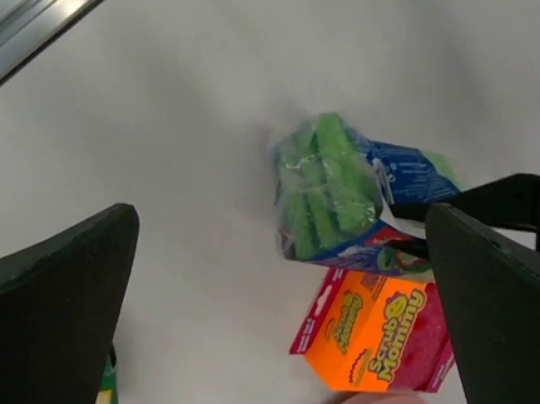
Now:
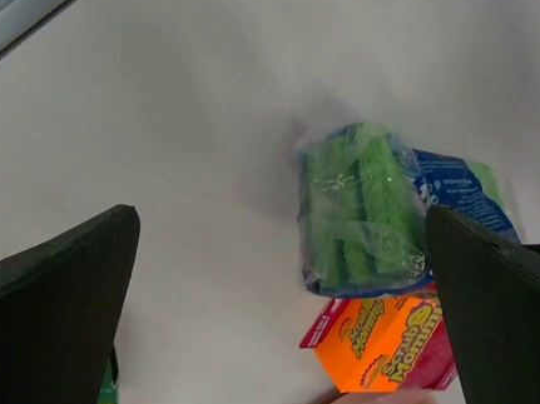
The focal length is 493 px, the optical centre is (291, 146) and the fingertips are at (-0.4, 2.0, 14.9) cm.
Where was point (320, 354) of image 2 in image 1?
[309, 359]
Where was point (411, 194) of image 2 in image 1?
[364, 164]
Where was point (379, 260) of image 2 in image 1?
[339, 214]
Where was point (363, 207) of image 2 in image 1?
[323, 174]
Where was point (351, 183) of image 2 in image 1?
[312, 159]
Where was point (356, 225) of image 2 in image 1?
[319, 190]
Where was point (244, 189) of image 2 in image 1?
[226, 193]
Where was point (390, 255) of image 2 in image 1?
[347, 208]
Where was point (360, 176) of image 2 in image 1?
[319, 154]
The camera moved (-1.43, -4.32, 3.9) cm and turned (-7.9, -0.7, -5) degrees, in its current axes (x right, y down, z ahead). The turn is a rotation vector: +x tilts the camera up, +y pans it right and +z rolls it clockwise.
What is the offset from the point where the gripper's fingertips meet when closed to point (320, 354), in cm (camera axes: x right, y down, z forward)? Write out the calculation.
Match in image 1: (309, 359)
Lens distortion: small
Without the rotation = (309, 359) rotated by (7.9, 0.7, 5) degrees = (299, 283)
Shift in y = 283 - 354 = -71 px
Pixels from centre = 283 - 146 = 137 px
Depth = (focal length × move down - pixels from centre × move ahead) / shift = (493 × (-4.32) - 137 × 3.9) / (-71) = (-2129.76 - 534.3) / (-71) = -2664.06 / (-71) = 37.5 cm
Right of the camera ≈ 2.2 cm
Down from the camera ≈ 16.0 cm
Offset = (right, down, depth) - fingertips = (2.2, 16.0, 37.5) - (-0.4, 2.0, 14.9) = (2.6, 14.0, 22.6) cm
Between the fingers? no
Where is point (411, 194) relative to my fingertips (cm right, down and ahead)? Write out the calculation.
Match in image 1: (364, 164)
Lens distortion: small
Without the rotation = (364, 164) rotated by (7.9, 0.7, 5) degrees = (372, 103)
Shift in y = 103 - 194 = -91 px
Pixels from centre = 103 - 146 = -43 px
Depth = (focal length × move down - pixels from centre × move ahead) / shift = (493 × (-4.32) - (-43) × 3.9) / (-91) = (-2129.76 - (-167.7)) / (-91) = -1962.06 / (-91) = 21.6 cm
Right of the camera = (x - centre x) × depth / focal length = (411 - 291) × 21.6 / 493 = 5.3 cm
Down from the camera = (y - centre y) × depth / focal length = (194 - 146) × 21.6 / 493 = 2.1 cm
Offset = (right, down, depth) - fingertips = (5.3, 2.1, 21.6) - (-0.4, 2.0, 14.9) = (5.7, 0.1, 6.7) cm
Between the fingers? no
